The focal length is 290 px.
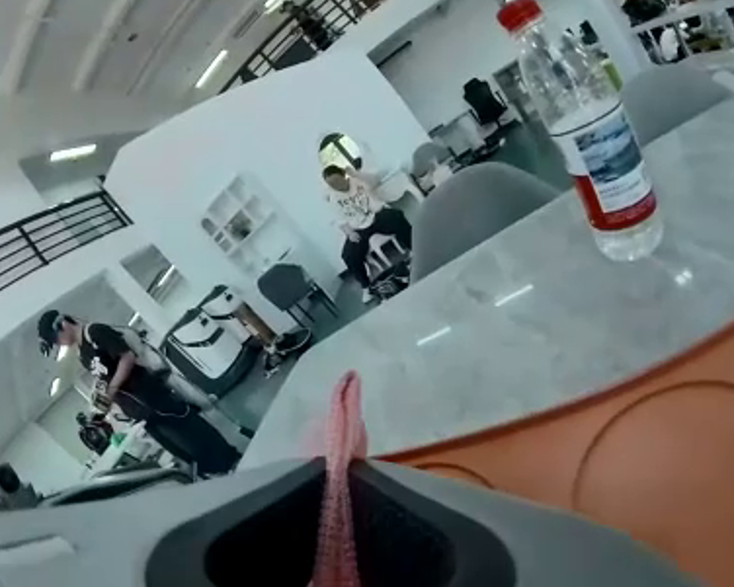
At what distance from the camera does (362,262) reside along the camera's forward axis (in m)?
2.755

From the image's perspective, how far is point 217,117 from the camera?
298.0cm

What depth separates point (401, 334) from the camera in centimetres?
38.8

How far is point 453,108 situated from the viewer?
4303mm

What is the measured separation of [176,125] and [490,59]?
469.1 cm

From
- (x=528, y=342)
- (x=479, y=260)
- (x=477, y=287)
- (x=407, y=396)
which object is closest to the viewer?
(x=528, y=342)

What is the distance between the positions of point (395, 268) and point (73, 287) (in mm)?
3881

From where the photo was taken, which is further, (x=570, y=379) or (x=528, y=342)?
(x=528, y=342)

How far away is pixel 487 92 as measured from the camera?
414.3 cm

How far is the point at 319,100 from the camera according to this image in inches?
113.28

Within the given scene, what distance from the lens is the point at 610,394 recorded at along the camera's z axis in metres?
0.096

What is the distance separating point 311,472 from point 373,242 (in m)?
2.650

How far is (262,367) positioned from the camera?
3.232 m

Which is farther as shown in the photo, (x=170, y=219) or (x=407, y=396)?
(x=170, y=219)

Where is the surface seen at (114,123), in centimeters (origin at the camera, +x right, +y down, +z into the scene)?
(-440.5, -314.6, 382.9)

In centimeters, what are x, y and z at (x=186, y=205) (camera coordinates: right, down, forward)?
(-232.1, -118.0, 338.6)

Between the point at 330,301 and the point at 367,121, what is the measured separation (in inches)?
77.55

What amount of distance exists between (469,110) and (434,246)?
15.931 feet

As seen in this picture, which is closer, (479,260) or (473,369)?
(473,369)

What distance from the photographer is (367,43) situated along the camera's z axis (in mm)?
3518

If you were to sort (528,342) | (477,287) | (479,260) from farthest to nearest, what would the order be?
(479,260) > (477,287) > (528,342)

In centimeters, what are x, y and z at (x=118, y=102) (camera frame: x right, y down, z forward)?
(-468.2, -382.8, 405.6)

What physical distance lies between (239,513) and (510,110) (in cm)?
564.8
